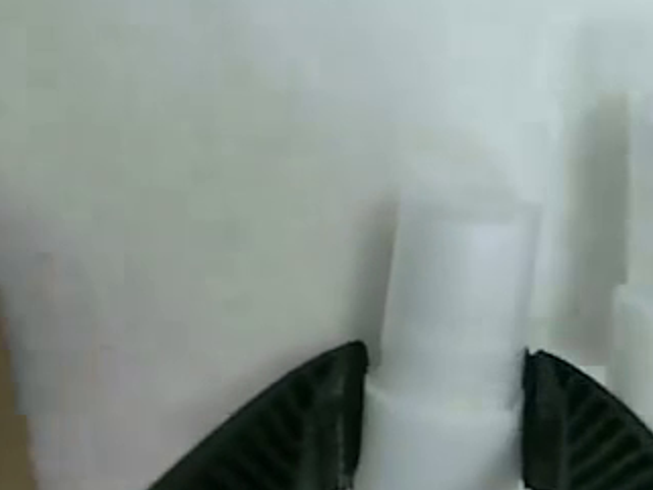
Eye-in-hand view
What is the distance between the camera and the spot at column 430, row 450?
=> 132mm.
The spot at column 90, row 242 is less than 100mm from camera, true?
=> No.
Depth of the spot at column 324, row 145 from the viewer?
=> 143mm.
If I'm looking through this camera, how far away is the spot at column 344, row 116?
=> 142mm.
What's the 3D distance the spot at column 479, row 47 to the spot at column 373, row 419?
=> 58mm.
